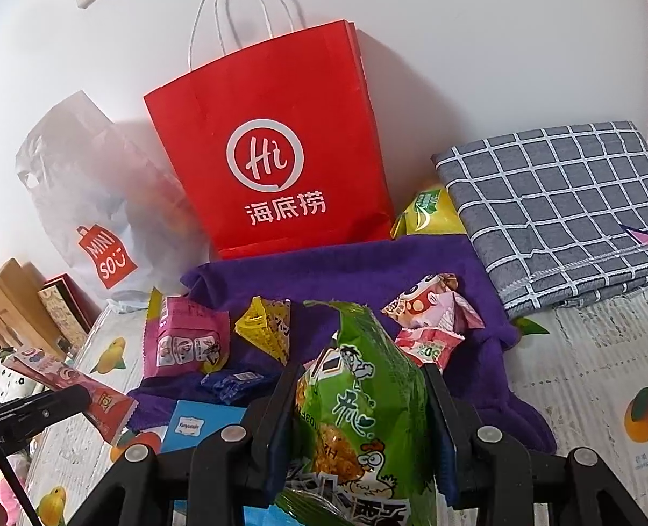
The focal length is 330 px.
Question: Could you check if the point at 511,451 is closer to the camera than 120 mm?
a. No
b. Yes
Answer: b.

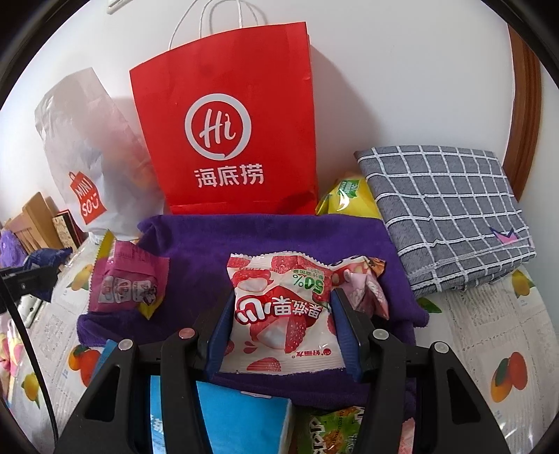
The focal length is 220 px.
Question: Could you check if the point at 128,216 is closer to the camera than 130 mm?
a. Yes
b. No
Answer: b.

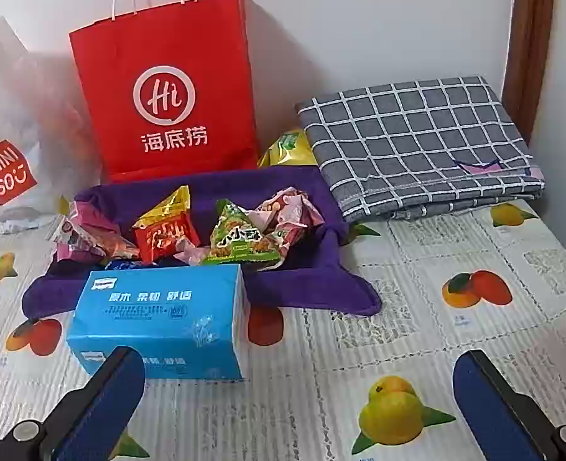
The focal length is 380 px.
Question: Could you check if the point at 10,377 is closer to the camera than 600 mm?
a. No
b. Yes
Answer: b.

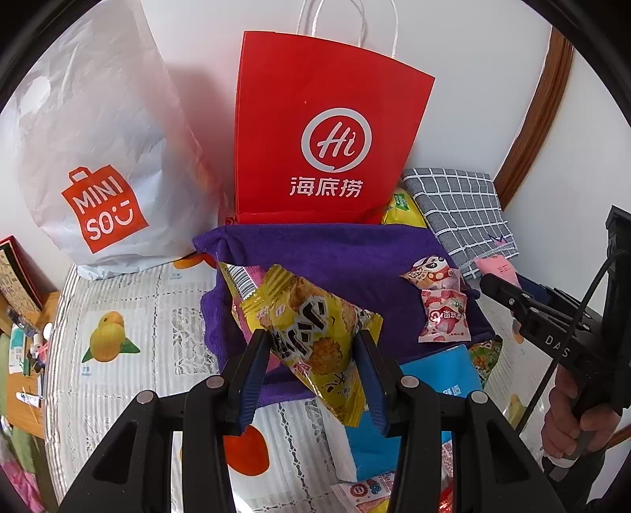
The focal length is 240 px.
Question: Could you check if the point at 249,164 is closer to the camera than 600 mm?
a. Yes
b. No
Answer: a.

